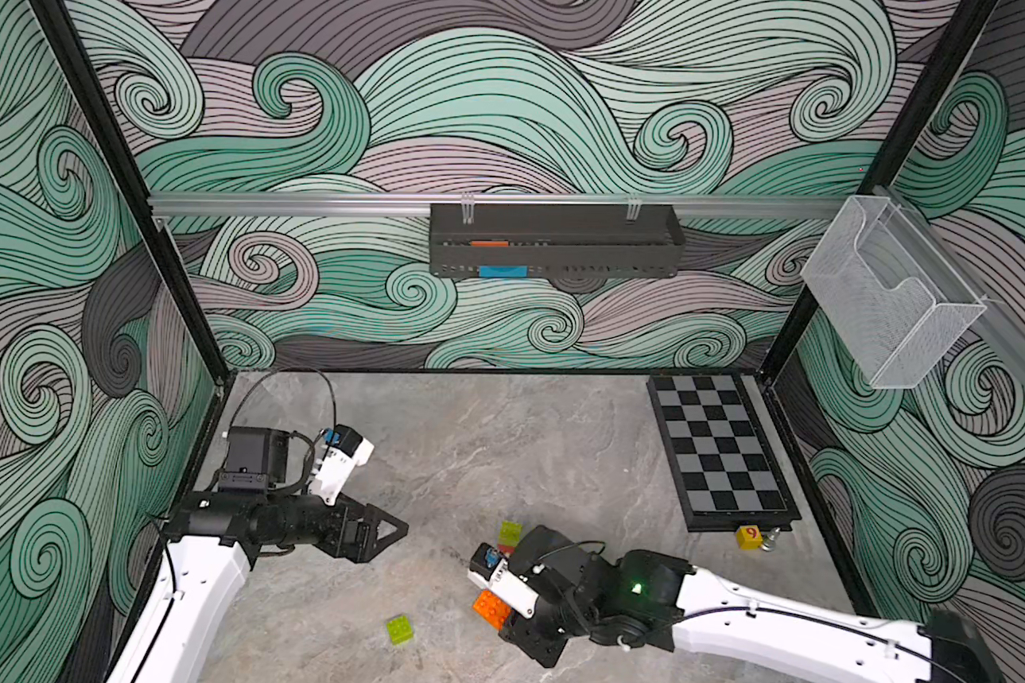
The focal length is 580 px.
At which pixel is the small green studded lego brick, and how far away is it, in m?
(399, 629), 0.869 m
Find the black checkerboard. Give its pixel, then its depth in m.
(721, 448), 1.059 m
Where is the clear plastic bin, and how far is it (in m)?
(894, 297), 0.795 m
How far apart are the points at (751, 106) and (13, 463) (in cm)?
112.6
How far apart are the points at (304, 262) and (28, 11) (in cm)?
48.9
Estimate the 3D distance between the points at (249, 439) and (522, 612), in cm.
35.5
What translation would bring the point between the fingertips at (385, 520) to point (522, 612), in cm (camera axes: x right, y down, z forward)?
17.0, 8.7, -10.1
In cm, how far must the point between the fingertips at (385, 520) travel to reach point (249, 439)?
22.6
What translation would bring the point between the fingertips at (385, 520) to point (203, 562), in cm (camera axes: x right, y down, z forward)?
-11.8, -0.9, -26.1
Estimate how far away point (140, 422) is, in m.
0.988
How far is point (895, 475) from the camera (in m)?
0.923
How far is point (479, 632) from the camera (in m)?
0.884
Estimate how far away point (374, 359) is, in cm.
124.1
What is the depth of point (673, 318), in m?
1.182
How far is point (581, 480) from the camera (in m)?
1.064
